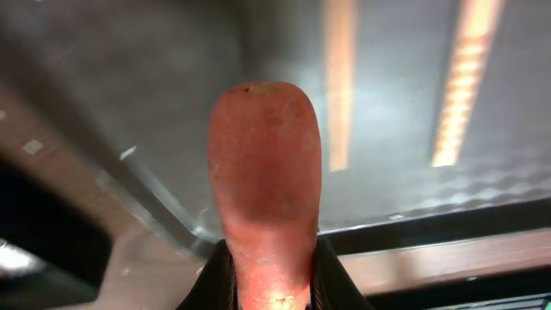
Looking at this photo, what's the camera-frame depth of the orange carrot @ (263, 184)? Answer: 64 millimeters.
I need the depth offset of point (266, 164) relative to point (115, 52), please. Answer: -58 millimeters.
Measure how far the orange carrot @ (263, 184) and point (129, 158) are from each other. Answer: 133 millimeters.
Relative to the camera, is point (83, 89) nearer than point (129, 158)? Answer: Yes.
